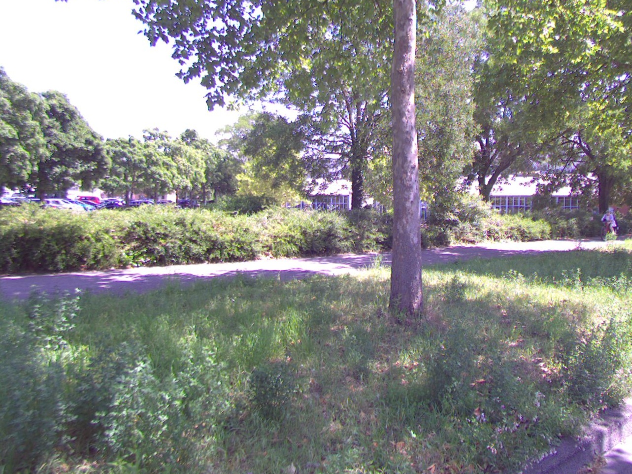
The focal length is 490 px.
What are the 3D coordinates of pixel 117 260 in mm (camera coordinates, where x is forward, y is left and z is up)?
(11216, 4378, -496)

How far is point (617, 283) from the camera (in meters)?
7.83

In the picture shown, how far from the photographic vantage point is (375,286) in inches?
318

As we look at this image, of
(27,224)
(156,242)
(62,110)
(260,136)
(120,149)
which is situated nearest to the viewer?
(27,224)

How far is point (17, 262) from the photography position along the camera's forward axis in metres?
10.4

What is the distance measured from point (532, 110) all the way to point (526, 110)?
2.11 meters

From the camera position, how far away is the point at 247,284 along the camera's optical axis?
8.46 meters

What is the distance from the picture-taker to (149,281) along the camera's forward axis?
30.5ft

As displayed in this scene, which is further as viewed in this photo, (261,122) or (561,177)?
(561,177)

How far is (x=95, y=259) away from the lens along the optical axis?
1087 cm

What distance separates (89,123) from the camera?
39974mm

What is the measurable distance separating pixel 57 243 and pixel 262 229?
15.9ft

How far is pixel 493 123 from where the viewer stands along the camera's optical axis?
28278mm

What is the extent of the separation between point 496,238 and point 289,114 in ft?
35.0

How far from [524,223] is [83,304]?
19.7 m

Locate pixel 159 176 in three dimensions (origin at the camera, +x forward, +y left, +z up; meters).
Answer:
(55.10, 17.21, 6.46)

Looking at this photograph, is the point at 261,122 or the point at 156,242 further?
the point at 261,122

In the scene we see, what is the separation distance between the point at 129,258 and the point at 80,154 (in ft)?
121

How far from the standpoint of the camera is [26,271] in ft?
33.9

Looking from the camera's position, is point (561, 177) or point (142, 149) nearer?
point (561, 177)

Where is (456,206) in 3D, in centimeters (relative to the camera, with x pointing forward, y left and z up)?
(2016, -593, 123)

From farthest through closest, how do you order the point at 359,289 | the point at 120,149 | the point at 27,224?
the point at 120,149, the point at 27,224, the point at 359,289

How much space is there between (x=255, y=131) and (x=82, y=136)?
24155 millimetres
